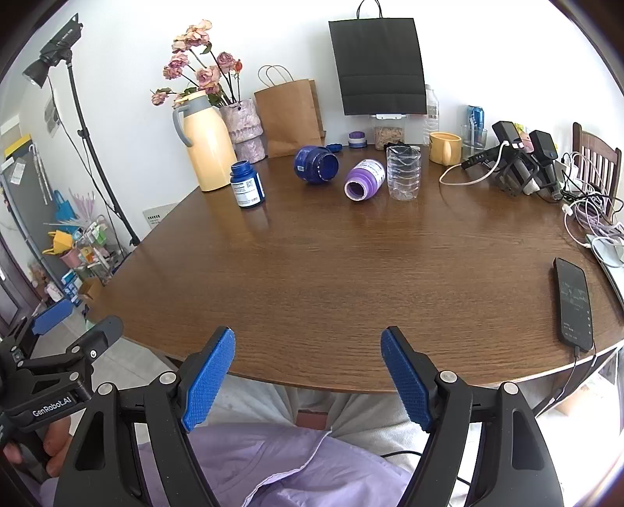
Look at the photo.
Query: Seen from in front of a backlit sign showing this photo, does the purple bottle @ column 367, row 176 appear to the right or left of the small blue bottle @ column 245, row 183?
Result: Right.
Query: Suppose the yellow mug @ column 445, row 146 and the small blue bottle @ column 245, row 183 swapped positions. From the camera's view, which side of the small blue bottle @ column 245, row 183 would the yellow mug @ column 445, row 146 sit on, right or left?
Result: Left.
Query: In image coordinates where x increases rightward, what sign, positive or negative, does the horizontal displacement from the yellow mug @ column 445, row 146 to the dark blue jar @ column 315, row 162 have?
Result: Negative.
